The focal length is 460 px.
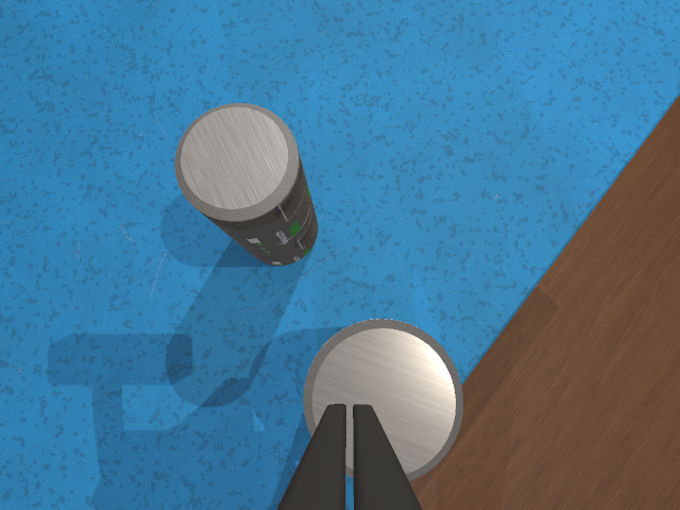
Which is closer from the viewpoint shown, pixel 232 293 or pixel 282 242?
pixel 282 242

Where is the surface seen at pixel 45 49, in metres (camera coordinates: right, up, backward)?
(-0.225, 0.157, -0.351)

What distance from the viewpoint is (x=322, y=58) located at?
13.61 inches

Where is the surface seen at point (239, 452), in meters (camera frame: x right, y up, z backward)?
(-0.065, -0.128, -0.299)

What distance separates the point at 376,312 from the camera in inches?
12.32

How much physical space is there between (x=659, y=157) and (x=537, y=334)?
463 millimetres

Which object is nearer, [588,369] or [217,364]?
[217,364]

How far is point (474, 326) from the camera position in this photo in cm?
31.0

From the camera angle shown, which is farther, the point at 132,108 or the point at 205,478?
the point at 132,108

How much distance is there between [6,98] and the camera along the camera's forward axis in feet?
1.13

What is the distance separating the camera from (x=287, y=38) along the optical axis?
34.9 cm

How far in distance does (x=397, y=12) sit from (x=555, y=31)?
0.12 metres

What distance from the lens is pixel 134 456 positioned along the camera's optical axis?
0.30 meters

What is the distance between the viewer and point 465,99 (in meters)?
0.34

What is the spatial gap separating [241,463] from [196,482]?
0.103ft

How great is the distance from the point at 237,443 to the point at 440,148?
24.6 cm

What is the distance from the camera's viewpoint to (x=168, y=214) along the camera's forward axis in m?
0.33

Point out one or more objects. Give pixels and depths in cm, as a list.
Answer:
- can [392,386]: 18.7 cm
